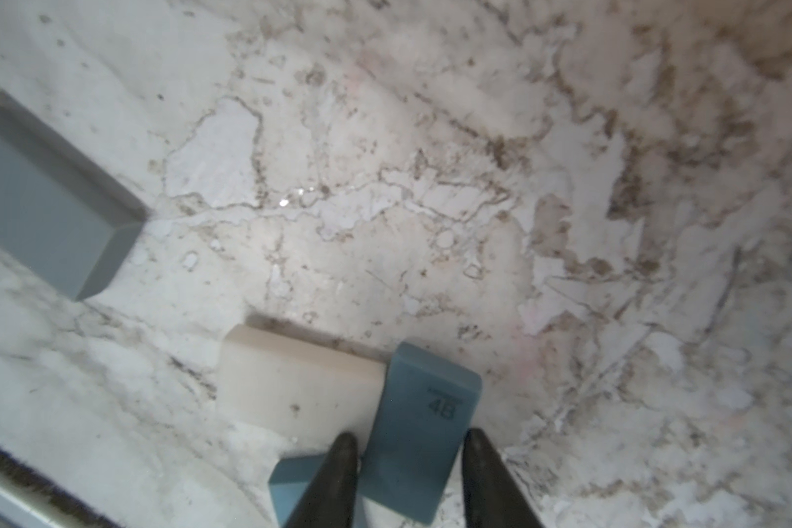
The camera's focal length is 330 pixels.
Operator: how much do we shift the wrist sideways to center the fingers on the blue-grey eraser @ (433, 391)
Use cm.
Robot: Close to 0.8 centimetres to the right.
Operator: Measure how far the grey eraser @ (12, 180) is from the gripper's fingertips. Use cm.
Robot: Around 11.7 centimetres to the grey eraser @ (12, 180).
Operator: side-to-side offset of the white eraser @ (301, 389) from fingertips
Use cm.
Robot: 2.8 centimetres to the left, more or less.
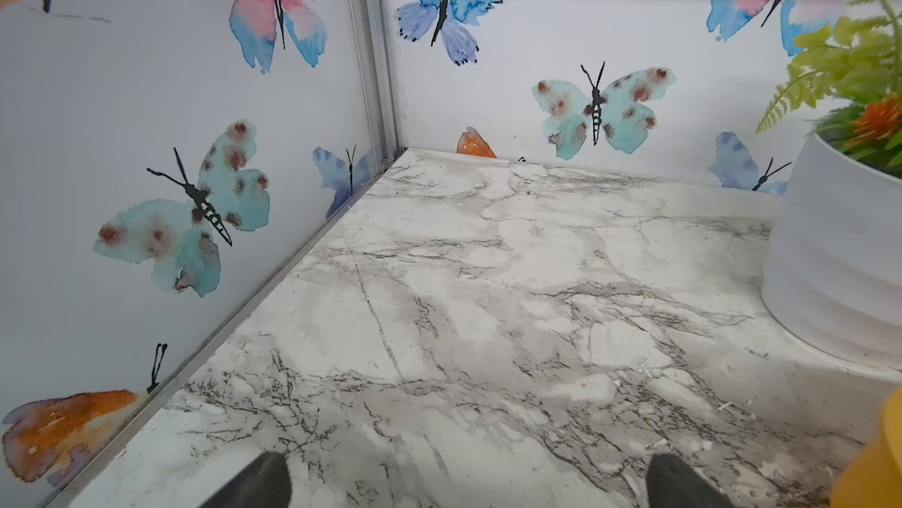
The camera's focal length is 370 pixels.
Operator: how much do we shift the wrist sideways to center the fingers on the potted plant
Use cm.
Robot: Close to 22.8 centimetres to the right.
